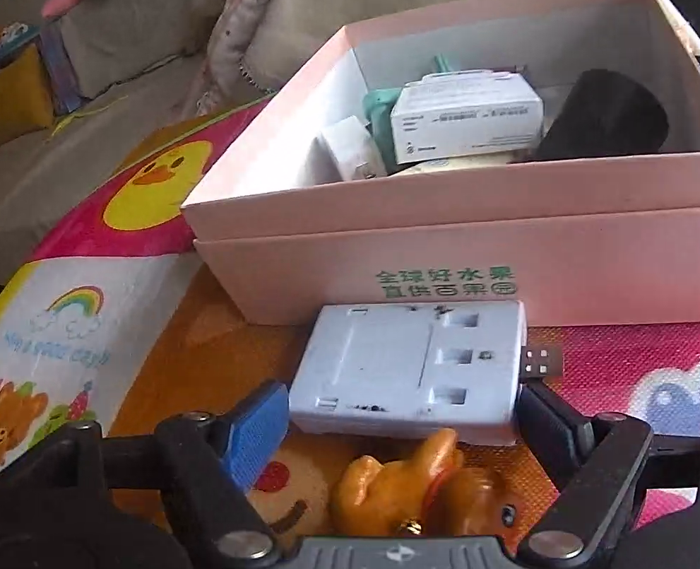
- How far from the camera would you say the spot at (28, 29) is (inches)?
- Roughly 56.5 in.
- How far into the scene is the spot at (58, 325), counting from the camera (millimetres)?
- I'd estimate 301 mm.
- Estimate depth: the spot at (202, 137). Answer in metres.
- It's 0.442 m away.
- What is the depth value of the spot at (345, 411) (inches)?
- Looks like 6.5 in.
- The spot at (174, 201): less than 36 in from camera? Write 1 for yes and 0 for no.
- 1
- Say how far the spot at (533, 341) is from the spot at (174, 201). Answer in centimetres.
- 28.6 cm
